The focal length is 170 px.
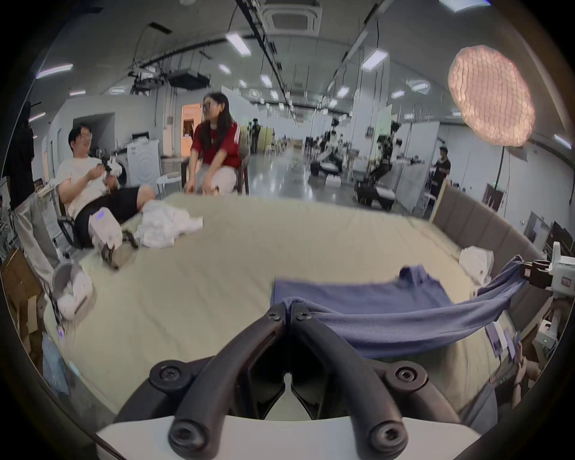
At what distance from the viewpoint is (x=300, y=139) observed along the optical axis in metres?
6.29

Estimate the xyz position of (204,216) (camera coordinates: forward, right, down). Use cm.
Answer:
(73.4, -39.1, -6.6)

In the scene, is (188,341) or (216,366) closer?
(216,366)

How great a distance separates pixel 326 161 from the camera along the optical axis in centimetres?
398.0

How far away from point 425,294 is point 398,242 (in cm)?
34.3

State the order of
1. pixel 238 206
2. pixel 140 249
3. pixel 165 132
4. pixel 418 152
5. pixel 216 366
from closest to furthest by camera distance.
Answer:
pixel 216 366
pixel 140 249
pixel 238 206
pixel 418 152
pixel 165 132

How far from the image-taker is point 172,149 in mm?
5551

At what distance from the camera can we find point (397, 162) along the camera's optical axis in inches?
83.80

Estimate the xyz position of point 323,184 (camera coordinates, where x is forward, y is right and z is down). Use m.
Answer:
(3.468, 0.747, -0.985)

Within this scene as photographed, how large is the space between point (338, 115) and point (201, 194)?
6896 mm

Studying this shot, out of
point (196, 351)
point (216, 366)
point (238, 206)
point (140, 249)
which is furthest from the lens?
point (238, 206)

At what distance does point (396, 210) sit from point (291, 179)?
7.323ft

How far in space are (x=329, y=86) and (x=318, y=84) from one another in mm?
445

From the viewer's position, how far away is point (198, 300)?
35.6 cm

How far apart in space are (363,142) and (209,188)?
219.77 inches

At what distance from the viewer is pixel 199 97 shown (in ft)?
15.29

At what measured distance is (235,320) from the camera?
0.33 metres

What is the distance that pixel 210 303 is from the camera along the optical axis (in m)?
0.36

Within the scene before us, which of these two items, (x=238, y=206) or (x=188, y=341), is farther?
(x=238, y=206)

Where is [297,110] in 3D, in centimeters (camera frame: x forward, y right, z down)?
(578.3, 37.1, -484.5)

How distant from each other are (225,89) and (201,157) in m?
6.25

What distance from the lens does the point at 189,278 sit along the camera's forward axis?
409 millimetres

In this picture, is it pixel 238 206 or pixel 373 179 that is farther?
pixel 373 179
